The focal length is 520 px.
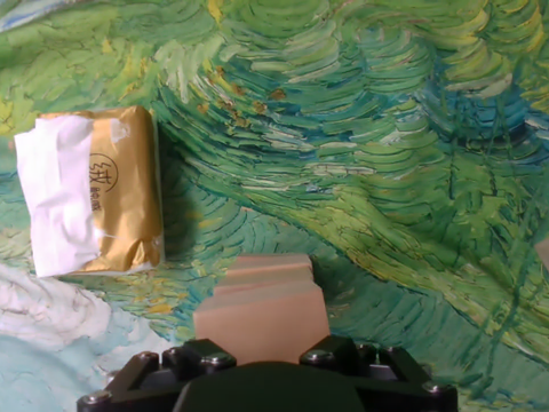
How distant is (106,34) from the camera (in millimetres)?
479

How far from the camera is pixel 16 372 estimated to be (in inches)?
18.50

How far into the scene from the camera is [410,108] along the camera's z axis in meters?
0.47

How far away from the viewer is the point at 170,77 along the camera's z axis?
48.0 cm

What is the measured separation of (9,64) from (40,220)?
16.2 cm

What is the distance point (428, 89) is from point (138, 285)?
0.32m

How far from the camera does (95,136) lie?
16.42 inches

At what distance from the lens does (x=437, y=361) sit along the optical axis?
466 mm

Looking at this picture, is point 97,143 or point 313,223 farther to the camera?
point 313,223

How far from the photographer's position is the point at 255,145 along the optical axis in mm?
475

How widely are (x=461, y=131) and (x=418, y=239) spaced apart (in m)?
0.11

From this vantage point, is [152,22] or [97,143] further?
[152,22]

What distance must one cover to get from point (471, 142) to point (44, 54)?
402mm

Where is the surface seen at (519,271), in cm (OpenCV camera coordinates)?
(22.1, 5.9, 46.8)

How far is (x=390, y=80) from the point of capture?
0.47m

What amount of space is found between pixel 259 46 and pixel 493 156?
23.8 cm

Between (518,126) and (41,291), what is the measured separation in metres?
0.46

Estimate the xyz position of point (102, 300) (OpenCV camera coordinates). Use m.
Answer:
(-0.156, 0.085, 0.471)

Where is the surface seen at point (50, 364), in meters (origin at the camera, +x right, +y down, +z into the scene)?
(-0.201, 0.142, 0.469)

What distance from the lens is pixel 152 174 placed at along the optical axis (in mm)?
436
